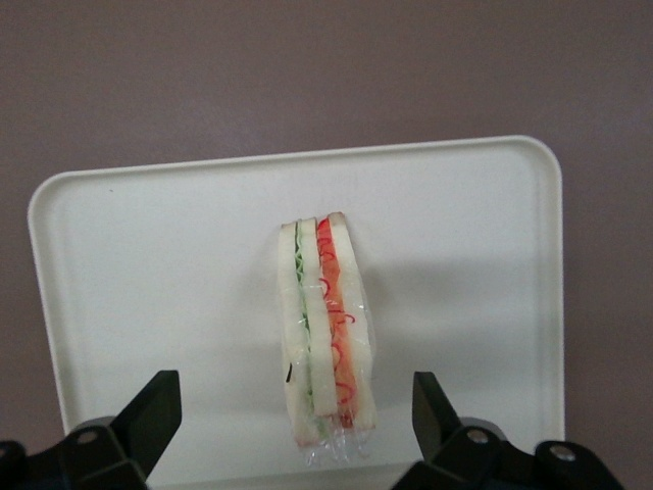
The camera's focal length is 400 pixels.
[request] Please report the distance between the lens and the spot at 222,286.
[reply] 29.5 cm
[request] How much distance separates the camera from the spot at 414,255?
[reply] 29.6 cm
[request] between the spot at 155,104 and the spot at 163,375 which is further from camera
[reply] the spot at 155,104
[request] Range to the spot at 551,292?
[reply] 30.1 cm
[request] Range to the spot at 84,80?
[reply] 27.9 cm
